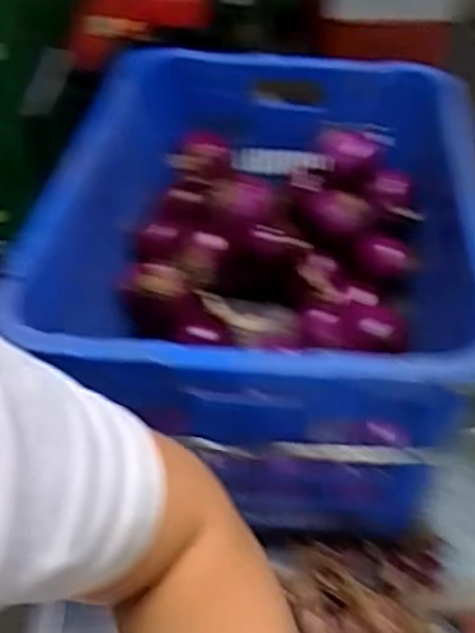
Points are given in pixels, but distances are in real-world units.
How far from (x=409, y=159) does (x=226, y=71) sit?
26.1 centimetres

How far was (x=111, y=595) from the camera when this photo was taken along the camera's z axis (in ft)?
1.120

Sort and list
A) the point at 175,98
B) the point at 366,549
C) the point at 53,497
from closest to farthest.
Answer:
the point at 53,497 → the point at 366,549 → the point at 175,98

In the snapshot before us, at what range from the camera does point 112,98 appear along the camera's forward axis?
0.902 meters

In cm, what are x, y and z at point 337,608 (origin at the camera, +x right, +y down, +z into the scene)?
(9.4, 27.3, 65.2)

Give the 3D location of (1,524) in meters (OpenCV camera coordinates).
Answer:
(-0.079, 0.071, 0.246)

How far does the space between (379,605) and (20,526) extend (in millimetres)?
481

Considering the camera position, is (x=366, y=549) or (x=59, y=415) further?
(x=366, y=549)

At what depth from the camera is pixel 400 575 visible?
691 mm

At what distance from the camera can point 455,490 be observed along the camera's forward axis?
762mm

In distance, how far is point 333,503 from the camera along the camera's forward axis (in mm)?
679

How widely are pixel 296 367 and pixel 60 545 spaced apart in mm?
293

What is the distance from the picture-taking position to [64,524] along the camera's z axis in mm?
267

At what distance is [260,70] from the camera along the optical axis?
0.939 metres

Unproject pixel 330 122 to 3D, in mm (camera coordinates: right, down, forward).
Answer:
(125, -254, 960)

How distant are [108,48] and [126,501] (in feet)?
5.560

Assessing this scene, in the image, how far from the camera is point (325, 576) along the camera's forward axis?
2.200 ft

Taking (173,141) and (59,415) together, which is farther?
(173,141)

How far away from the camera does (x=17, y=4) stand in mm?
1474

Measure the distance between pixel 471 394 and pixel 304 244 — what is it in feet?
1.463

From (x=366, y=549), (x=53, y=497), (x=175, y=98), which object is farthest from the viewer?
(x=175, y=98)

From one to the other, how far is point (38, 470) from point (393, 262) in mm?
748

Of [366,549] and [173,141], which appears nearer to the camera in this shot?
[366,549]
